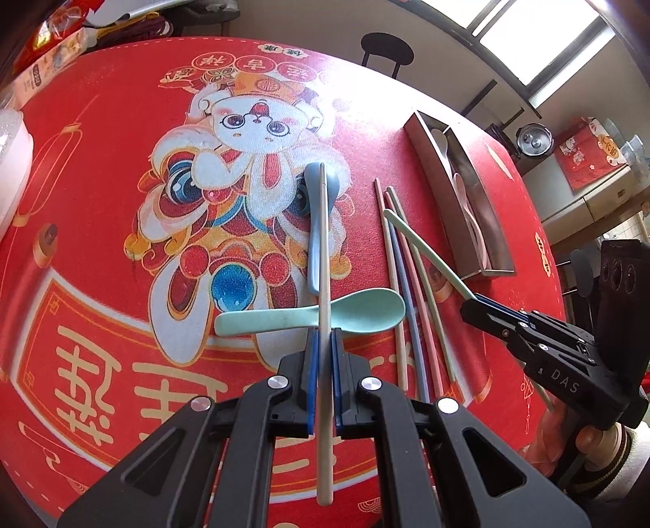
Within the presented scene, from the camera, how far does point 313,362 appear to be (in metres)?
0.10

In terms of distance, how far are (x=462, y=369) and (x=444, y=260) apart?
12.8 centimetres

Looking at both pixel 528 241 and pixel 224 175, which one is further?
pixel 528 241

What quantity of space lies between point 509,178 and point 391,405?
0.69 metres

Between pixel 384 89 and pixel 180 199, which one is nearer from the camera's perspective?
pixel 180 199

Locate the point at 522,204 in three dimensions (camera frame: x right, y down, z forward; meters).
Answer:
(0.498, -0.166, 0.462)

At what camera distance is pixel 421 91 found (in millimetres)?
1053

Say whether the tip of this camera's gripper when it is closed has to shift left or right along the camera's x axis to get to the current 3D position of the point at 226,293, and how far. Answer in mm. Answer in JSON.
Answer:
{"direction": "left", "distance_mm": 72}

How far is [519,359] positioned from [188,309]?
0.739 feet

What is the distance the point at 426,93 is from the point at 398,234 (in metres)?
1.35

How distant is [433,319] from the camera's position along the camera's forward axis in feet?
0.77

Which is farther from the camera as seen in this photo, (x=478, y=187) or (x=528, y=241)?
(x=528, y=241)

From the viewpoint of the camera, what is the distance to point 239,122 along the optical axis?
0.24 m

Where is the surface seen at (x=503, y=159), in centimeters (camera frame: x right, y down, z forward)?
(51.0, -31.3, 52.2)

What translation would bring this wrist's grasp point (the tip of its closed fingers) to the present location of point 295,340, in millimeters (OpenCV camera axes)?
(-20, 19, 53)

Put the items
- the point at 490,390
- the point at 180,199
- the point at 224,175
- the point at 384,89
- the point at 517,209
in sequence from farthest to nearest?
1. the point at 517,209
2. the point at 384,89
3. the point at 490,390
4. the point at 224,175
5. the point at 180,199

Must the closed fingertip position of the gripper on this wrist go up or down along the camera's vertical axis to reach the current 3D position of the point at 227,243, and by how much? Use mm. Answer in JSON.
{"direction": "up", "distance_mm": 56}

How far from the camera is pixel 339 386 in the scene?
0.08 meters

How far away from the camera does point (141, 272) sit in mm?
157

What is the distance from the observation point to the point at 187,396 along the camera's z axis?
14.2 cm

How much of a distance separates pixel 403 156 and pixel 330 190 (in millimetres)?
167

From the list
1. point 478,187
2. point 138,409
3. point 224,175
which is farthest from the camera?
point 478,187

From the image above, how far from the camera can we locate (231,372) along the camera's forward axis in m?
0.16

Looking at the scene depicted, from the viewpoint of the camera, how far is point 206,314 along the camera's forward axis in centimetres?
16.7

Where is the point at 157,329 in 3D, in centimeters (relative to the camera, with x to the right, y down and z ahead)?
(-12.0, 4.3, 15.0)

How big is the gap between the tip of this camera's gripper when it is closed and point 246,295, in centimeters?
7.9

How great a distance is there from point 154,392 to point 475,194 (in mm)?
448
